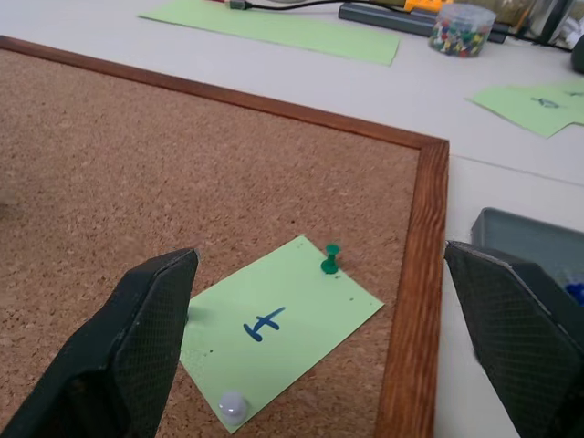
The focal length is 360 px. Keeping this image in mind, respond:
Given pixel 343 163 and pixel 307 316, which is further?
pixel 343 163

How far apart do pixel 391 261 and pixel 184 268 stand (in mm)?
105

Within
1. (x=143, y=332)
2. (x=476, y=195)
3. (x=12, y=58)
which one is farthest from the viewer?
(x=12, y=58)

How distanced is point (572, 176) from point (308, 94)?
0.643 ft

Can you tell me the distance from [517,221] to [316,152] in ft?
0.384

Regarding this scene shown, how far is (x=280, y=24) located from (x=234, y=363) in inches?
15.35

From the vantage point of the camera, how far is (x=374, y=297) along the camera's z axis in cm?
14.8

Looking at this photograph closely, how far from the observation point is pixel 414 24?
1.370 feet

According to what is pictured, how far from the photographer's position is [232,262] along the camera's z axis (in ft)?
0.508

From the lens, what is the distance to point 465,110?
29.3cm

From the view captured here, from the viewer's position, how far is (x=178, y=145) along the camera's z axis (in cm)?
21.1

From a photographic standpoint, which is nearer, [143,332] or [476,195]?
[143,332]

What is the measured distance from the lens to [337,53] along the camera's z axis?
35.6 cm

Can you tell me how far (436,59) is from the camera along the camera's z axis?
0.374 meters

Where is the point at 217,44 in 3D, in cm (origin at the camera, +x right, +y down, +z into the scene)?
(-7.0, -16.7, 34.1)

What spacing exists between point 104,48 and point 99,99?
10.2 cm

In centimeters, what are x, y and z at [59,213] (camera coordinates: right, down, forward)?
(-11.0, -0.1, 16.7)

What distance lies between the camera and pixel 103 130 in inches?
8.52

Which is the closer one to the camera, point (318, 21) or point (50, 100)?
point (50, 100)

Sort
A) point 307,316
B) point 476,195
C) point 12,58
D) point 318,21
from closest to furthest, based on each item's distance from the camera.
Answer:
point 307,316
point 476,195
point 12,58
point 318,21

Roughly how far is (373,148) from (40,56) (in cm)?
27.2

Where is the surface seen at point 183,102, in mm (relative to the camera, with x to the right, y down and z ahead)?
(-75, -80, 248)

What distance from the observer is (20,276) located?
14.1 cm
